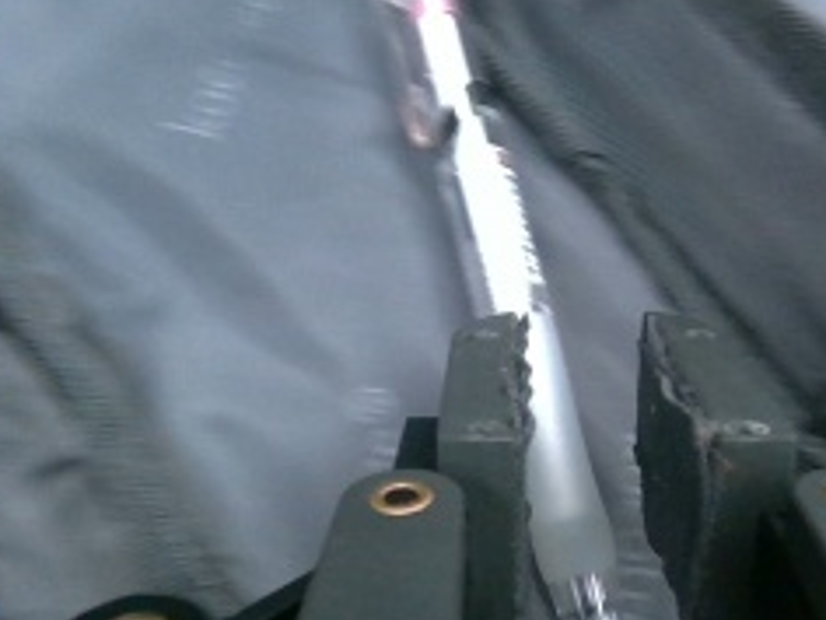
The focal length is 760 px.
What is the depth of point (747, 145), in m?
0.120
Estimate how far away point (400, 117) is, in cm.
14.2
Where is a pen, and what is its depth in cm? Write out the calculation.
Pixel: (446, 117)
Opposite edges: (477, 307), (544, 287)
Span in pixels = sqrt((544 - 477)^2 + (307 - 287)^2) = 70 px
Physical span ≈ 1.2 cm
Depth = focal length * physical span / span in pixels = 760 * 1.2 / 70 = 13.0 cm
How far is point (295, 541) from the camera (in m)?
0.107
